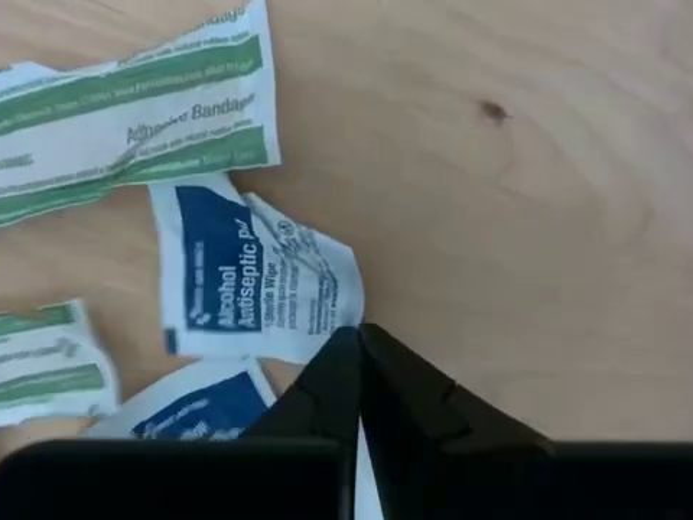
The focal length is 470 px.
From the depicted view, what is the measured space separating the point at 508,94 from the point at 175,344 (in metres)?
0.09

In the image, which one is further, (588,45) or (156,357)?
(156,357)

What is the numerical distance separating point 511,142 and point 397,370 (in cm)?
5.3

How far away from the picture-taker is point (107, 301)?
11.0cm

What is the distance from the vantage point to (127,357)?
114 mm

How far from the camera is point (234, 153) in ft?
0.32

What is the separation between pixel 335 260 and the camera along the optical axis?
10.4 cm

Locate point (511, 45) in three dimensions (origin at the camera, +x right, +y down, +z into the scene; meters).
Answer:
(0.032, -0.041, 0.093)

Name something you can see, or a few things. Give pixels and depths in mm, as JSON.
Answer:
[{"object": "alcohol antiseptic packet", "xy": [254, 275], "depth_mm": 105}]

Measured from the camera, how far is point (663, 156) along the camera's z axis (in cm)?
9.9

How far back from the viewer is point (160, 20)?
0.300 ft

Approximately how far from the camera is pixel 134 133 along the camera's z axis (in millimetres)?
97

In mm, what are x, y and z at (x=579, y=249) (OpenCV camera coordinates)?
(50, -2, 105)

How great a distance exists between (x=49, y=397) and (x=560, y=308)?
127 millimetres

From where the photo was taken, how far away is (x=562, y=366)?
0.374ft

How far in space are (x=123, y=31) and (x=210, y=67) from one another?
0.064ft

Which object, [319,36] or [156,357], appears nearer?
[319,36]
